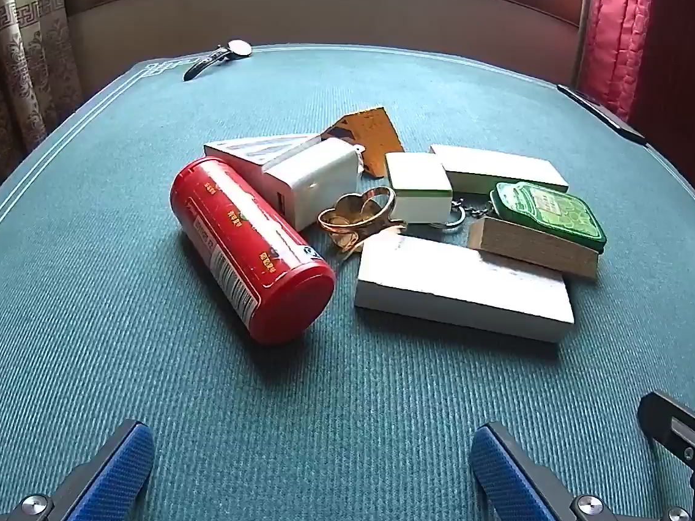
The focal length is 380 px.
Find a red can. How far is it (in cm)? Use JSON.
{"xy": [252, 248], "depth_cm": 12.0}
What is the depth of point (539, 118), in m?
0.30
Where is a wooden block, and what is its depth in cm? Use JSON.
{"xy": [533, 247], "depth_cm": 13.4}
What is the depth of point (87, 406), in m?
0.11
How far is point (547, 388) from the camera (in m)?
0.12
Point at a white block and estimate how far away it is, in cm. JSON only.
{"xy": [464, 285], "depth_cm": 13.0}
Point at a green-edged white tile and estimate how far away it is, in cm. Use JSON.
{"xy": [417, 185], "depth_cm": 15.8}
